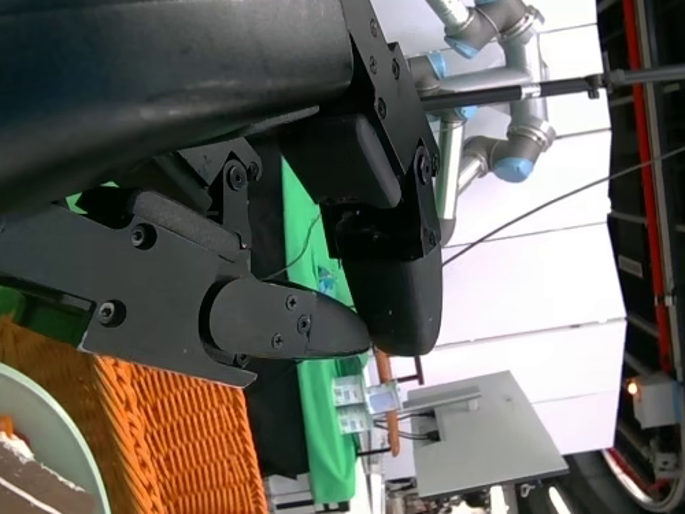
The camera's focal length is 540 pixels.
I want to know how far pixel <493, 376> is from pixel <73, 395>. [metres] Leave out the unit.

1.6

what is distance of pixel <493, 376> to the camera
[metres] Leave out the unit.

1.7

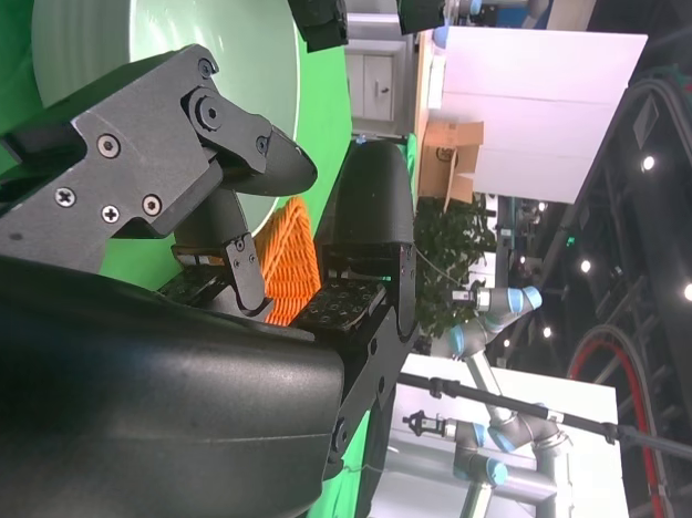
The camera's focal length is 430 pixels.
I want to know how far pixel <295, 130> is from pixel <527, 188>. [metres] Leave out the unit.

3.0

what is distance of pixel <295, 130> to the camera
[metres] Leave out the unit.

0.4

